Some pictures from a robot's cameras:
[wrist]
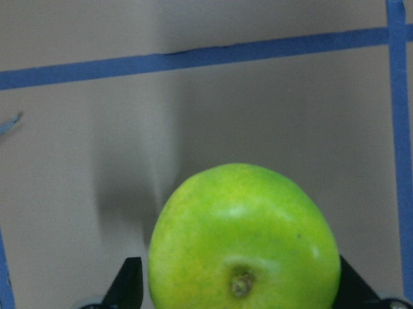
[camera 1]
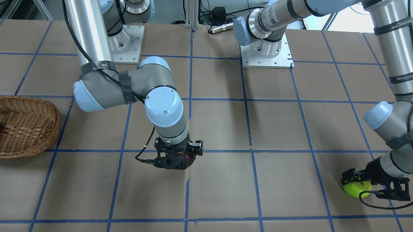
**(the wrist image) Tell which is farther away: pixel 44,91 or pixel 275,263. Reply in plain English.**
Pixel 44,91 is the more distant one.

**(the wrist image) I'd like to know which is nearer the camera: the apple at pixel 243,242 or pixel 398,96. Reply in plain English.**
It looks like the apple at pixel 243,242 is nearer.

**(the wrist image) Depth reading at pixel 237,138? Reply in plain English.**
Approximately 6.5 inches.

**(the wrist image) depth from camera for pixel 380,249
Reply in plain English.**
Around 6.8 inches.

